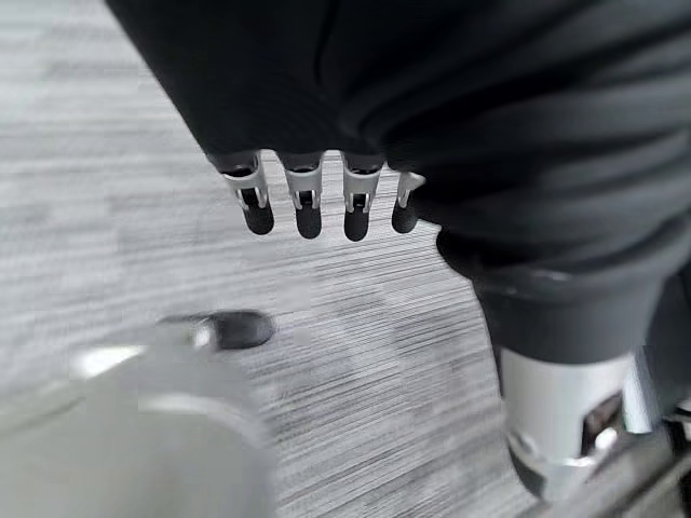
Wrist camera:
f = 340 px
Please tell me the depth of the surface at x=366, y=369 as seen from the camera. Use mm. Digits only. 688
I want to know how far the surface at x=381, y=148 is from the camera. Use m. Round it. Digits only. 0.07
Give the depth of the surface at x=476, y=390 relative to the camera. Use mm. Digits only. 798
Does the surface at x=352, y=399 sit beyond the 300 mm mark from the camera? Yes
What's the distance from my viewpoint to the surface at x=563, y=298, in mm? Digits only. 56
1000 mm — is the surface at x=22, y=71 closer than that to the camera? Yes
